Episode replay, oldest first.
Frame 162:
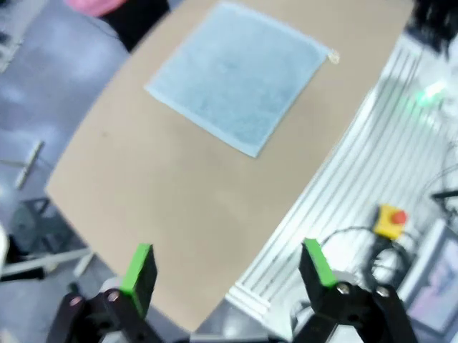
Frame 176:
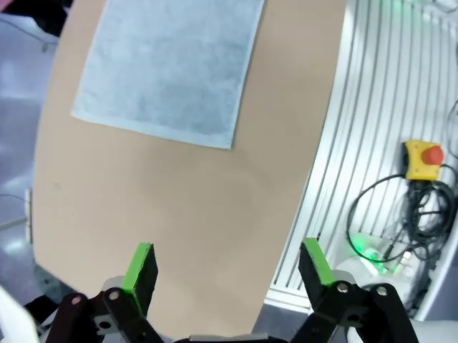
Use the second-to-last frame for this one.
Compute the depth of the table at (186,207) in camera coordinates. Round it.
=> It's roughly 58 centimetres from the lens.
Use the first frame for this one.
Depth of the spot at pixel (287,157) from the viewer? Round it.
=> About 56 centimetres.
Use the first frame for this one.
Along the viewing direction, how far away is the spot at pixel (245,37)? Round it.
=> Roughly 61 centimetres from the viewpoint.
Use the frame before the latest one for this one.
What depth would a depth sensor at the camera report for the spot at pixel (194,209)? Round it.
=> About 58 centimetres.
